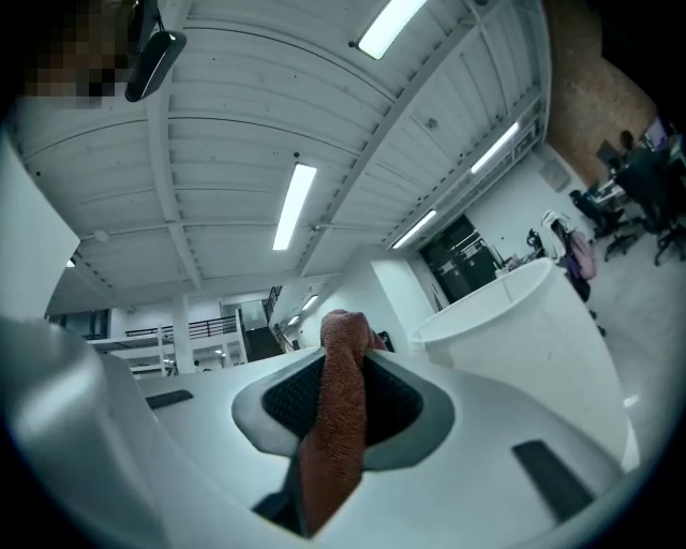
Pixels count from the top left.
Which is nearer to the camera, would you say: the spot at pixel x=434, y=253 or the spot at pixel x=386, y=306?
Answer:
spot at pixel x=386, y=306
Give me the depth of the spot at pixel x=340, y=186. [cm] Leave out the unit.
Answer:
208
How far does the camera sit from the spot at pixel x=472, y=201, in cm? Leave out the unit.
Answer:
340
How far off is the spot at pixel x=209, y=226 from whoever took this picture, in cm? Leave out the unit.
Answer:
173
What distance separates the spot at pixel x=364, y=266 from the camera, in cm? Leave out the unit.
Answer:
369
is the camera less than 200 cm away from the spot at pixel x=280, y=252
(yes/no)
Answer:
No
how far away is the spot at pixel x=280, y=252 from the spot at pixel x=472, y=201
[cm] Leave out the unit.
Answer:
481
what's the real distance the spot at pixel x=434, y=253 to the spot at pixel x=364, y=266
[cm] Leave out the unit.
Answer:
269
